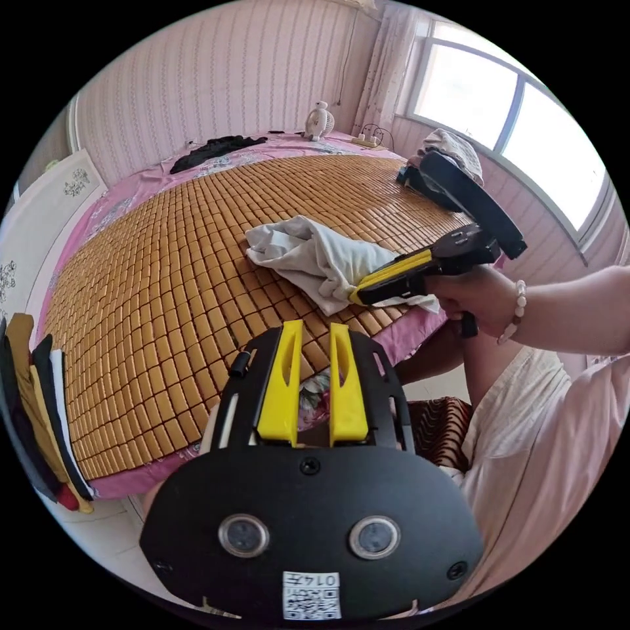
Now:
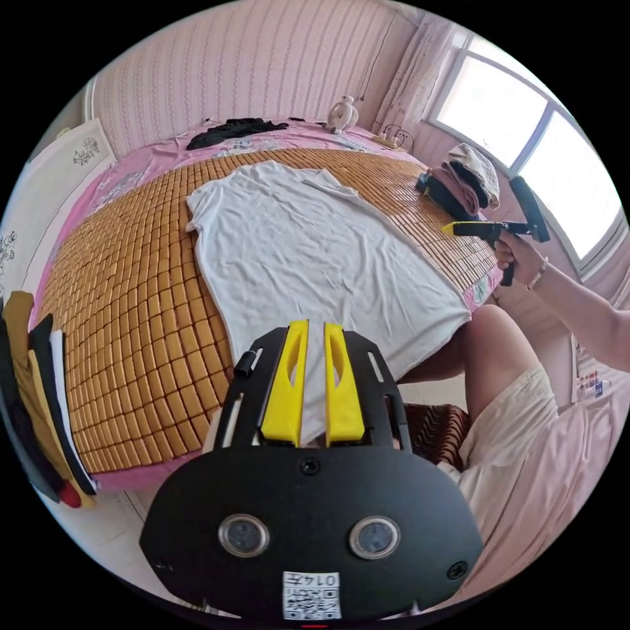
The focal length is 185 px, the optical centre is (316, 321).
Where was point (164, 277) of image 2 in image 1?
[144, 294]
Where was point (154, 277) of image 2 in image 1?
[136, 295]
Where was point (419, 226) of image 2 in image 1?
[399, 216]
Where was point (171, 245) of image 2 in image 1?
[152, 264]
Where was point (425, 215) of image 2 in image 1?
[406, 205]
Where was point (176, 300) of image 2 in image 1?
[153, 314]
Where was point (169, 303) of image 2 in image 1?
[147, 317]
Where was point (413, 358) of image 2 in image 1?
[401, 352]
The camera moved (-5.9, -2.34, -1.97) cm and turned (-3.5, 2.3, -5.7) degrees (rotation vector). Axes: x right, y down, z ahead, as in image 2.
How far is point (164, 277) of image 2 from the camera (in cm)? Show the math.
Match in image 1: (144, 294)
Lens distortion: too large to triangulate
Depth by eye ≈ 27.9 cm
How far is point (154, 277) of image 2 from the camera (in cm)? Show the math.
Match in image 1: (136, 295)
Lens distortion: too large to triangulate
Depth by eye ≈ 27.4 cm
